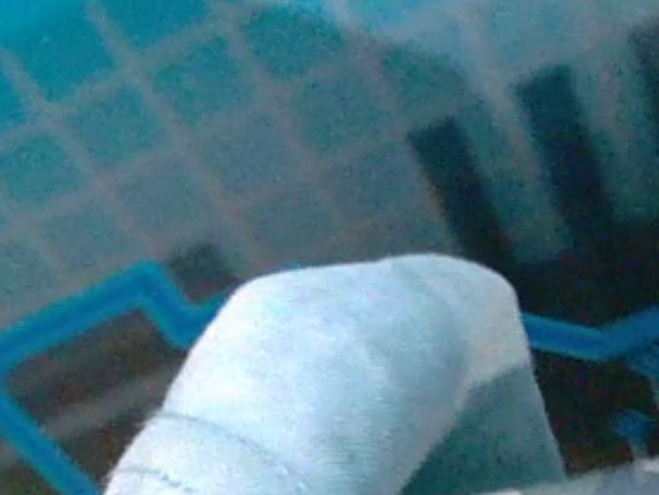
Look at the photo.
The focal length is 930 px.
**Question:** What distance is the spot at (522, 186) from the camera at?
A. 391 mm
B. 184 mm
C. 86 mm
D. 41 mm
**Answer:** A

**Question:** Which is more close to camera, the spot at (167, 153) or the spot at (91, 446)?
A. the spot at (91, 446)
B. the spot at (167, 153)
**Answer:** B

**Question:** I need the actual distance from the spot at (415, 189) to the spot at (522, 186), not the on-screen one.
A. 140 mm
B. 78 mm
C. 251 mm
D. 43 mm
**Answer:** D

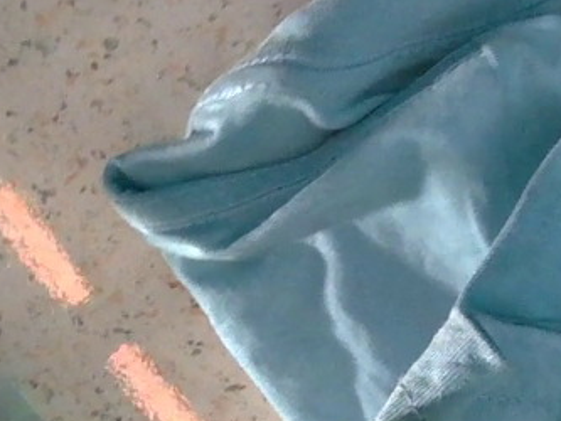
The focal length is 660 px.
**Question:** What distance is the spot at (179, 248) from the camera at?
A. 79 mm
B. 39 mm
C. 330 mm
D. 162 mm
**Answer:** D

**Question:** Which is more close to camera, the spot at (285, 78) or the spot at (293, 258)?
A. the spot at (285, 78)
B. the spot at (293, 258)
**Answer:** A

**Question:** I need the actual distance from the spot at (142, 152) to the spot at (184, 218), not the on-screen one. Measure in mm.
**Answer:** 18 mm

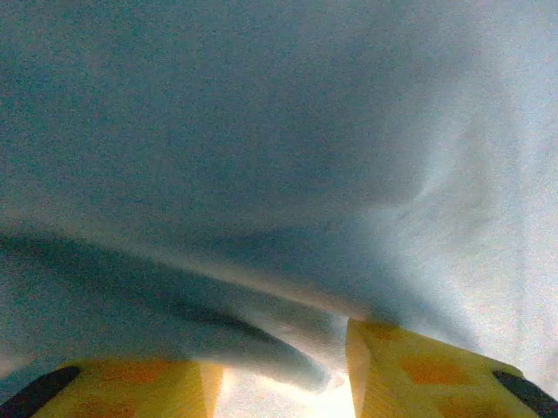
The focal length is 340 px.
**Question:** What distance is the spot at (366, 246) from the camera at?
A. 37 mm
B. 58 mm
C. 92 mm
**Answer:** C

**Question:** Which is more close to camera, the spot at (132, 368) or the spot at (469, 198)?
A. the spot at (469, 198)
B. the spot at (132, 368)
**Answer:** B

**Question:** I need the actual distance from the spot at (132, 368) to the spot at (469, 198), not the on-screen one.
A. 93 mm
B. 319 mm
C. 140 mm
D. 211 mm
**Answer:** A

